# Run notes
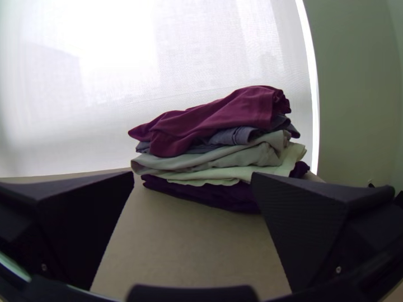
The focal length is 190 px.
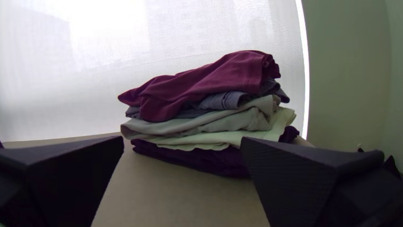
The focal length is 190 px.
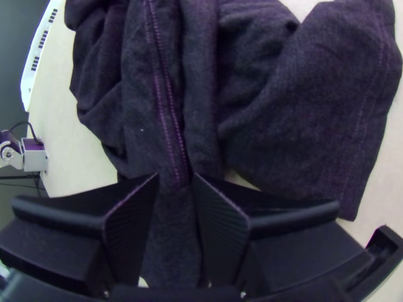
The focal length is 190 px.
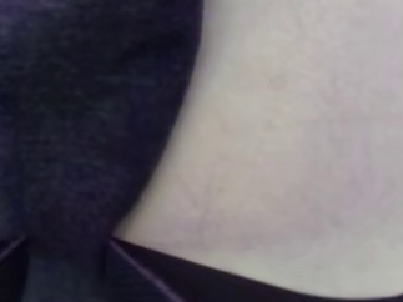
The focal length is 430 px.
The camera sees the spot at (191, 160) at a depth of 0.104 m.
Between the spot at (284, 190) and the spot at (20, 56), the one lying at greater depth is the spot at (284, 190).
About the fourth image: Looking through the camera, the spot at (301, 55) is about 0.095 m away.
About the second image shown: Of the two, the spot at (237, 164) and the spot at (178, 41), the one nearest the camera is the spot at (237, 164).
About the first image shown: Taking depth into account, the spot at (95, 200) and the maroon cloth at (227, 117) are 0.242 m apart.
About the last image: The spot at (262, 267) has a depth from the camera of 0.116 m.
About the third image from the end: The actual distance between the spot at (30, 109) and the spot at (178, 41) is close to 0.639 m.
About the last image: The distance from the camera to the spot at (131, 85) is 0.092 m.
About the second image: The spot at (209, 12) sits 0.558 m from the camera.
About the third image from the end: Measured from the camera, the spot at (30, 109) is 0.530 m away.
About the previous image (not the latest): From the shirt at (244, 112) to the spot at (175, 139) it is 0.046 m.
